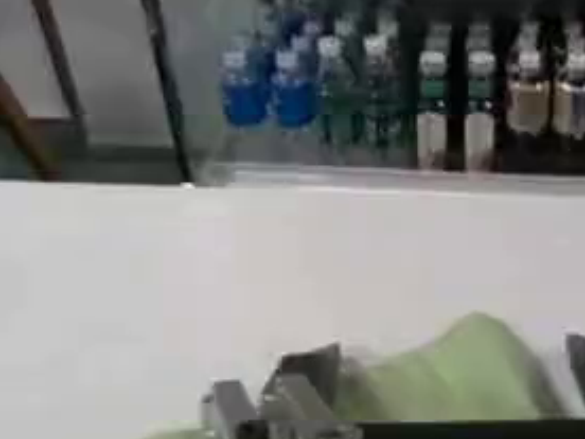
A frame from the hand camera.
Of pixel [401, 47] and pixel [210, 208], which sits deeper in the scene?
pixel [401, 47]
Of pixel [75, 344] and pixel [458, 62], which sits deeper in the scene?
pixel [458, 62]
Of pixel [482, 181] and pixel [102, 353], which sits deeper in the scene?
pixel [482, 181]
I need the actual distance from pixel [102, 353] to pixel [458, 62], not the on-screen one. (Unit: cm) Number only.
92.1
i need the depth for pixel [321, 56]
(Unit: cm) Number only.
105.1
In the actual world, pixel [321, 56] is how far from pixel [482, 181]? (Unit: cm) Number only.
30.7
